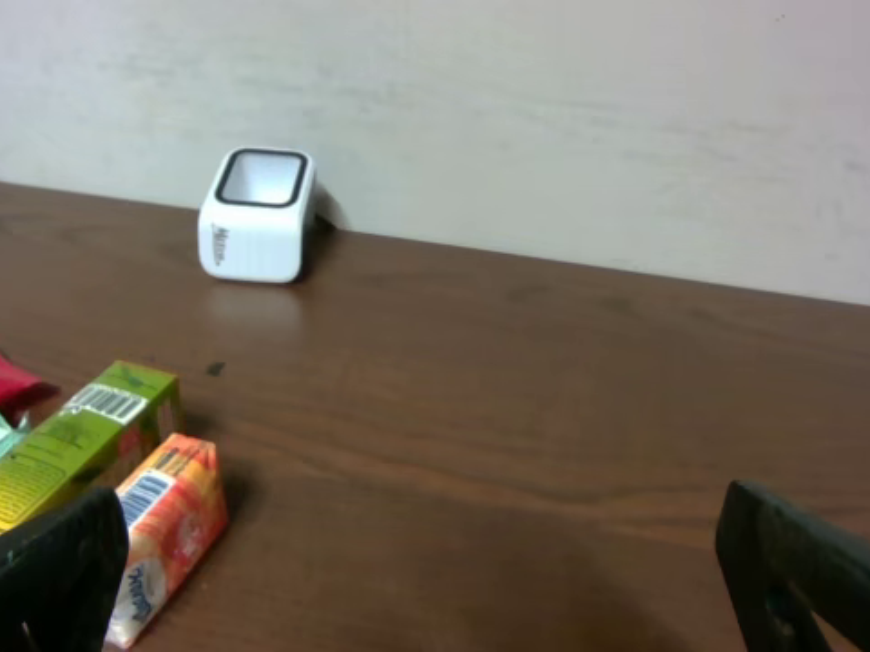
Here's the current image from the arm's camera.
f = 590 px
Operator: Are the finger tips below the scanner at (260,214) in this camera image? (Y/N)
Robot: Y.
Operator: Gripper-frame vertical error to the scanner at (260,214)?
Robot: Move 5 cm down.
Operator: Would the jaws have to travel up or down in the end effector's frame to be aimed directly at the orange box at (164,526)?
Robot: It's down in the gripper's frame.
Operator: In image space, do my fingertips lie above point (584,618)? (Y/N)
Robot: Y.
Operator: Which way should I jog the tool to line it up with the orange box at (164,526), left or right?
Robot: The answer is left.
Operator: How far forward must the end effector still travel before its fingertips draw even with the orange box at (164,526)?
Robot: About 11 cm along the axis.
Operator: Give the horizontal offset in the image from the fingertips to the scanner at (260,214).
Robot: It comes to 13 cm to the left.
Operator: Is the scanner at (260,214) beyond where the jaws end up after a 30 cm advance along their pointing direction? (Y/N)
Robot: Y
